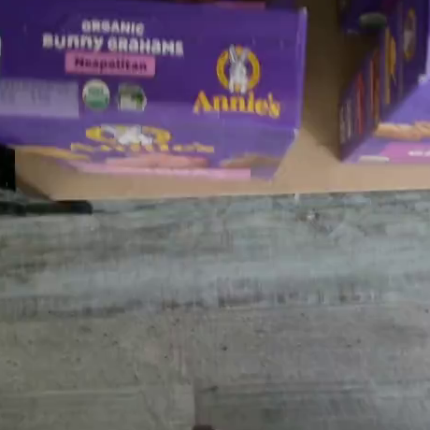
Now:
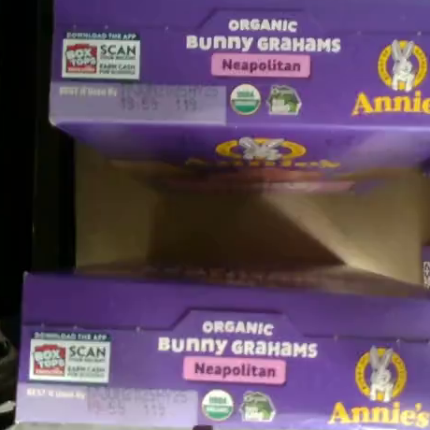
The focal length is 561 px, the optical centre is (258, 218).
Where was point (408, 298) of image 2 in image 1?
[264, 10]
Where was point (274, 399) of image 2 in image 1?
[145, 92]
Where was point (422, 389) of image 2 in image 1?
[274, 84]
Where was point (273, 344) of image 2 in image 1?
[144, 45]
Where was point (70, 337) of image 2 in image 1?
out of view
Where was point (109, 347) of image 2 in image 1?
[0, 45]
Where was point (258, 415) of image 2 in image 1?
[131, 106]
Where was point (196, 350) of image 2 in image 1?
[77, 49]
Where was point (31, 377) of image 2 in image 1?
out of view
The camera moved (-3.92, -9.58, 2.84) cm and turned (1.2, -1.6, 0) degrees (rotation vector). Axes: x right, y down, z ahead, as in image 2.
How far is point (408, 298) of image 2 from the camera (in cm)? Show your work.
Same point in image 1: (264, 10)
Lens distortion: small
With the camera's turn undone = (264, 10) rotated by (-1.2, 1.6, 0) degrees = (280, 23)
Shift in y = 23 - 298 = -275 px
Pixels from centre = 23 - 218 = -195 px
Depth = (focal length · move down - pixels from centre · move ahead) / shift = (561 · (-9.58) - (-195) · 2.84) / (-275) = (-5374.38 - (-553.8)) / (-275) = -4820.58 / (-275) = 17.5 cm
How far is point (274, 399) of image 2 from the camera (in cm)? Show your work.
Same point in image 1: (145, 92)
Lens distortion: small
With the camera's turn undone = (145, 92) rotated by (-1.2, 1.6, 0) degrees = (162, 105)
Shift in y = 105 - 399 = -294 px
Pixels from centre = 105 - 218 = -113 px
Depth = (focal length · move down - pixels from centre · move ahead) / shift = (561 · (-9.58) - (-113) · 2.84) / (-294) = (-5374.38 - (-320.92)) / (-294) = -5053.46 / (-294) = 17.2 cm
